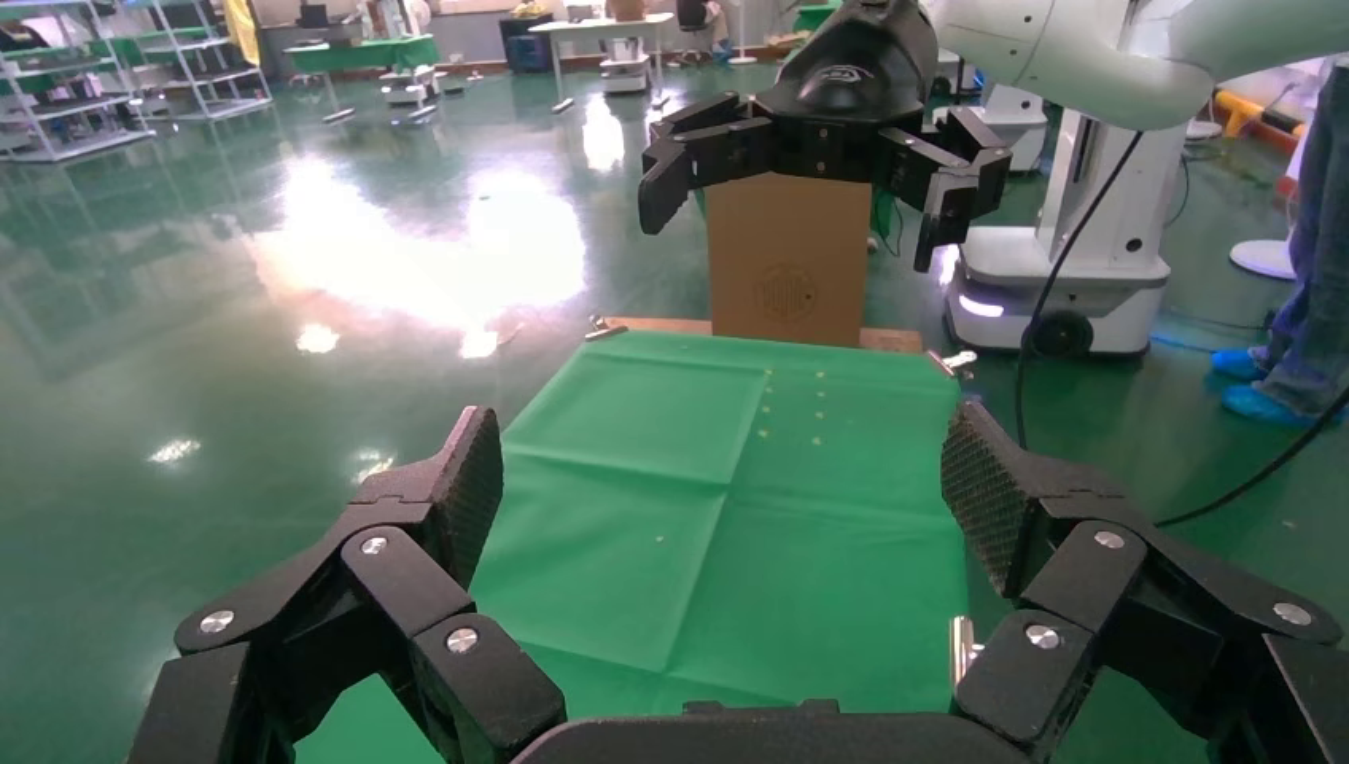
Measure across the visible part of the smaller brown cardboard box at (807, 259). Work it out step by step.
Real span: about 39.2 cm
Endpoints: (708, 253), (865, 263)
Span in pixels = sqrt((865 - 708)^2 + (263 - 253)^2) = 157 px
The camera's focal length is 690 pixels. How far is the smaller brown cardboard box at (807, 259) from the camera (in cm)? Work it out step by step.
Distance from the camera = focal length * real span / span in pixels = 690 * 39.2 / 157 = 172.3 cm
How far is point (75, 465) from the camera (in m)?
1.998
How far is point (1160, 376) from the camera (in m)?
2.116
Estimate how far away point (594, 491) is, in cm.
82.8
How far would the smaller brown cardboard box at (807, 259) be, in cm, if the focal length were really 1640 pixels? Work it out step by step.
Distance from the camera = focal length * real span / span in pixels = 1640 * 39.2 / 157 = 409.5 cm
